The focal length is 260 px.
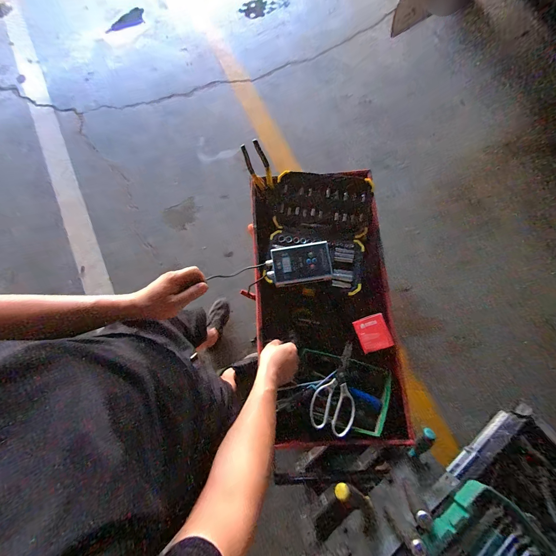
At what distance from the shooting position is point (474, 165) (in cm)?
135.6

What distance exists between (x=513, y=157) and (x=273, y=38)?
1.666 metres

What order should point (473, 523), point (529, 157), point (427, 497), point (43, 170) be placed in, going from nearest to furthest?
1. point (473, 523)
2. point (427, 497)
3. point (529, 157)
4. point (43, 170)

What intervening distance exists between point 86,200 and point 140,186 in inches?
15.06

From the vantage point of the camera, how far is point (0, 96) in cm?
176.6

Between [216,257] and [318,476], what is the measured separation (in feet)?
3.668

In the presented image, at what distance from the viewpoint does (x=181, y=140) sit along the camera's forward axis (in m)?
1.710

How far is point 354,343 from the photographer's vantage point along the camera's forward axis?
0.623 m

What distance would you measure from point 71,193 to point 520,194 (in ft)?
8.224

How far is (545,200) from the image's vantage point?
3.564 ft

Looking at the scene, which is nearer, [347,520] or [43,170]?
[347,520]

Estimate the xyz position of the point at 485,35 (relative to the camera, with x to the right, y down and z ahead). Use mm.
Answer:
(1084, -1271, 1344)

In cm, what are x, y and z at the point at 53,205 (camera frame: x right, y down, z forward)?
(-141.5, -45.8, 161.7)

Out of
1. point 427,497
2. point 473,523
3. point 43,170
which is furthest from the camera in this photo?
point 43,170

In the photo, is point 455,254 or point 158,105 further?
point 158,105

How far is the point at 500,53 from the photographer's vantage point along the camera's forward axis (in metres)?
1.320

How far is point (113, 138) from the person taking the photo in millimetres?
1704

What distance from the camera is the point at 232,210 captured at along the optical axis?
148.1 centimetres

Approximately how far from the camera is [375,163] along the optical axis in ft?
5.373

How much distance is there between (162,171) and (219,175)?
396 millimetres

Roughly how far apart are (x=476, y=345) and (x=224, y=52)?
234.0 centimetres

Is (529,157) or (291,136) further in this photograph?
(291,136)

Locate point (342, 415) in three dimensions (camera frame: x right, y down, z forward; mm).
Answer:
(145, 308, 578)
